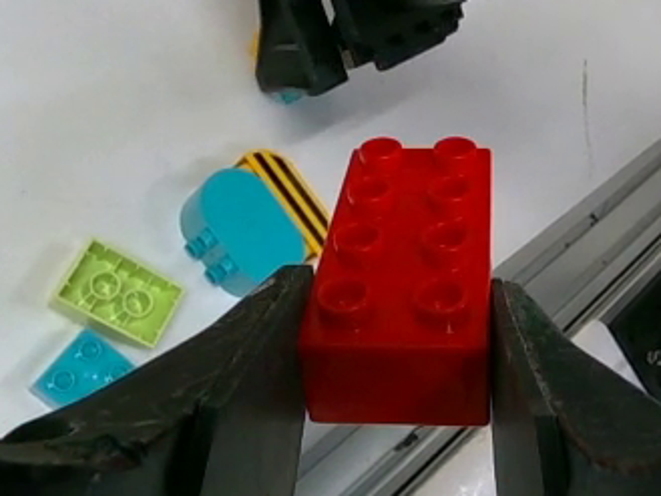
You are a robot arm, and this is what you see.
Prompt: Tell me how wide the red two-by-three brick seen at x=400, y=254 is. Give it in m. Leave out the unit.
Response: 0.031

